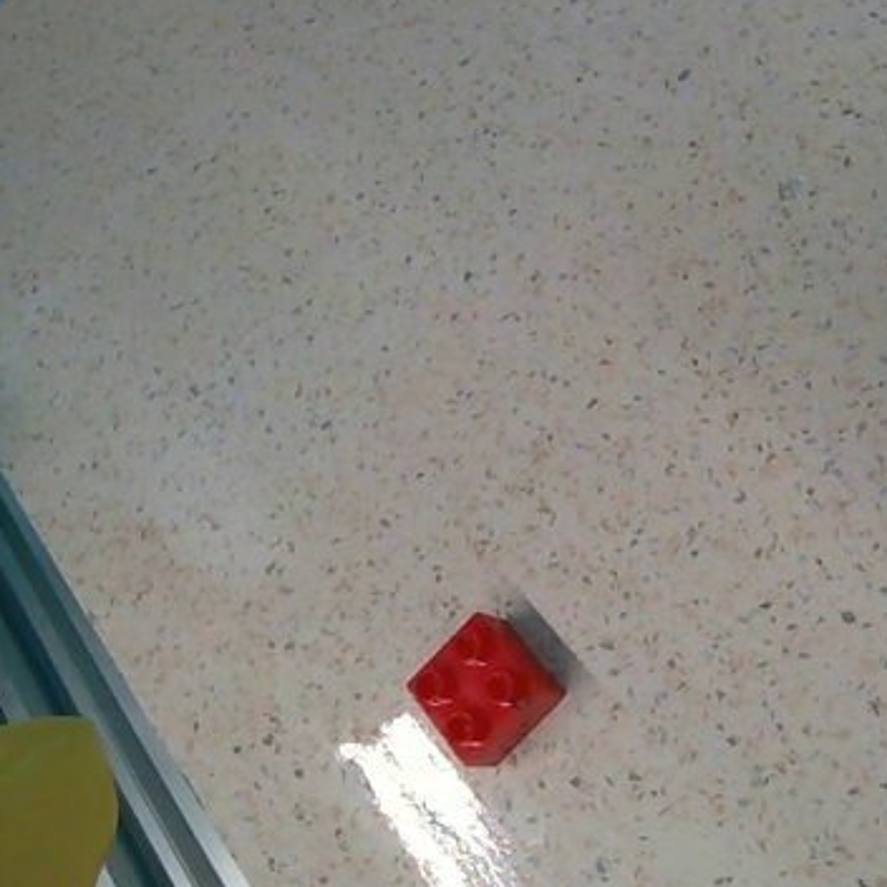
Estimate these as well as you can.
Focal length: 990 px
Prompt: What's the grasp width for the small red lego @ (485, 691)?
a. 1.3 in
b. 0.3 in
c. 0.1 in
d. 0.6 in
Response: a

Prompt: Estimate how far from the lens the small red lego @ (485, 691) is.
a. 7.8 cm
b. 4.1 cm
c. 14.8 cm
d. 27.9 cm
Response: d

